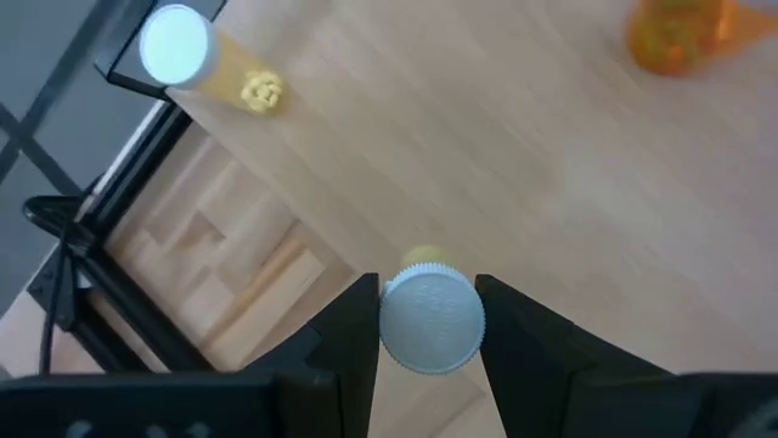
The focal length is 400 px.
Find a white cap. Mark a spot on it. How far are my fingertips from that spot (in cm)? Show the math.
Where the fingertips would meet: pixel (429, 291), depth ≈ 11.0 cm
White cap: pixel (430, 315), depth ≈ 9.4 cm
Ahead = object depth − fingertip depth = 9.4 − 11.0 = -1.6 cm
Right of the fingertips ≈ -0.1 cm
Down from the fingertips ≈ 0.3 cm
Straight-line distance = √(ahead² + right² + down²) = √((-1.6)² + (-0.1)² + 0.3²) = 1.6 cm
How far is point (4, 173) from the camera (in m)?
1.468
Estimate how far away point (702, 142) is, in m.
0.155
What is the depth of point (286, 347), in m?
0.066
